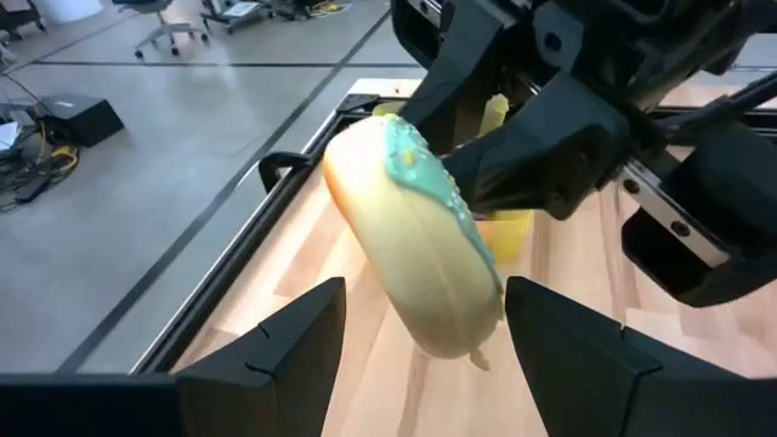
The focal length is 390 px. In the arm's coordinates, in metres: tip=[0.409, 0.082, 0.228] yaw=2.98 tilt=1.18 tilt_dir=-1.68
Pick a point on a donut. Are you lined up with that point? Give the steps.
Donut: at (392, 187)
Going straight down, the gripper lands at: (428, 290)
Offset right in the picture ≈ -0.006 m
Offset up in the picture ≈ 0.003 m
Picture right, in the arm's axes = (cos(yaw), sin(yaw)) = (cos(2.98), sin(2.98)) = (-0.987, 0.161)
Picture up, in the arm's axes = (-sin(yaw), cos(yaw)) = (-0.161, -0.987)
Move = offset right · picture right + offset up · picture up = -0.006 · (-0.987, 0.161) + 0.003 · (-0.161, -0.987) = (0.005, -0.004) m
Target = tip + move = (0.409, 0.082) + (0.005, -0.004) = (0.414, 0.078) m
Length of the move = √(0.005² + (-0.004)²) = 0.006 m
Lined up (within 0.02 m)? 0.006 < 0.02, so yes
